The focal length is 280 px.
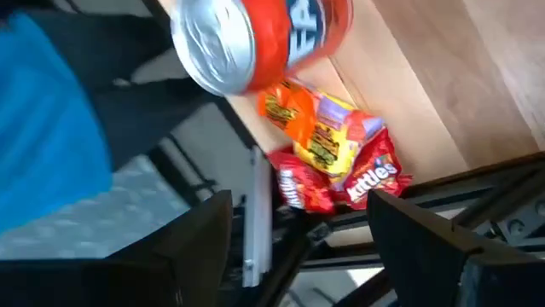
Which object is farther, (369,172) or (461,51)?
(369,172)

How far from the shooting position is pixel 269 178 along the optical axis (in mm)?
329

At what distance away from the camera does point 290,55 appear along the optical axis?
0.148m

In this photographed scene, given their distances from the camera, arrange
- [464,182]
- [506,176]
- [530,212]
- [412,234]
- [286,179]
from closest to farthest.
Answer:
[412,234]
[530,212]
[506,176]
[464,182]
[286,179]

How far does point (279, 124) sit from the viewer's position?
26.8cm

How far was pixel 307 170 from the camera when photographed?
285 millimetres

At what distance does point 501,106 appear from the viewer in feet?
0.609

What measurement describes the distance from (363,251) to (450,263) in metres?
0.267

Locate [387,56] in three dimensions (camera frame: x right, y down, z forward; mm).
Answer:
(88, -74, 209)

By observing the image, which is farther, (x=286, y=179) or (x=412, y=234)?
(x=286, y=179)

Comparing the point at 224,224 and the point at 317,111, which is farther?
the point at 317,111

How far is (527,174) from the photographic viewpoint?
0.178 meters

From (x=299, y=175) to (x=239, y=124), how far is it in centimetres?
9.7

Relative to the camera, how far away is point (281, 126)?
0.267m

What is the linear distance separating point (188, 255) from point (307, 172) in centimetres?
22.8

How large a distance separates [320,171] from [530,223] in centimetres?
16.1

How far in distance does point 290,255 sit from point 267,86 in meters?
0.201

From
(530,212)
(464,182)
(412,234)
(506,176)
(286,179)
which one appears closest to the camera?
(412,234)

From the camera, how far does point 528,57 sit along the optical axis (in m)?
0.167

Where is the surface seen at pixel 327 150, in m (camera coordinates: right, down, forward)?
(0.050, -0.003, 0.251)

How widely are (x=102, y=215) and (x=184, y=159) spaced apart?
0.626m

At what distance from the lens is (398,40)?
0.655 ft

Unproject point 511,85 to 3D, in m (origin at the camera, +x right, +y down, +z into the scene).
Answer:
(0.157, -0.045, 0.177)
